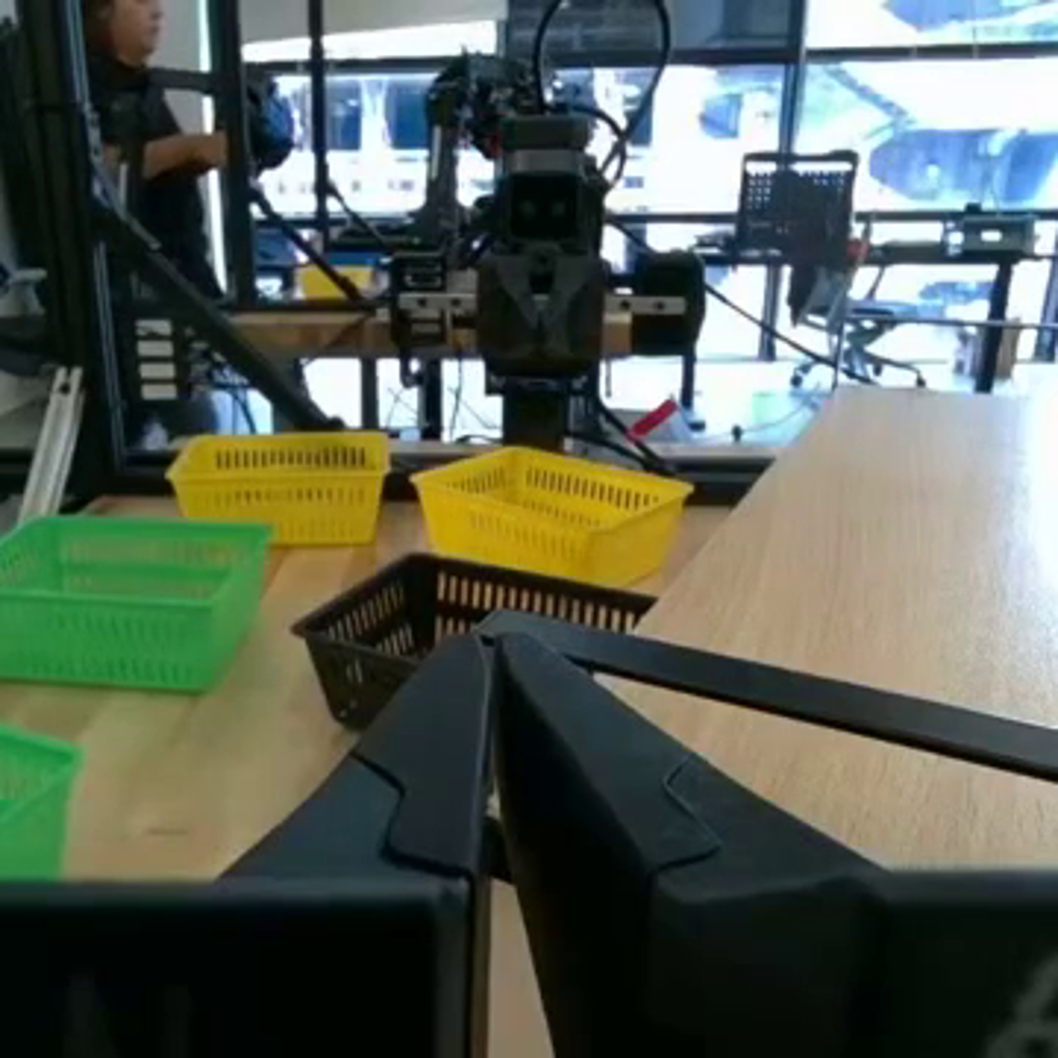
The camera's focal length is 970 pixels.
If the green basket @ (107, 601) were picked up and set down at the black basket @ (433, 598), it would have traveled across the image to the right.
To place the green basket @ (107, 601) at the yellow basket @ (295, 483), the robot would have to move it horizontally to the right in the image.
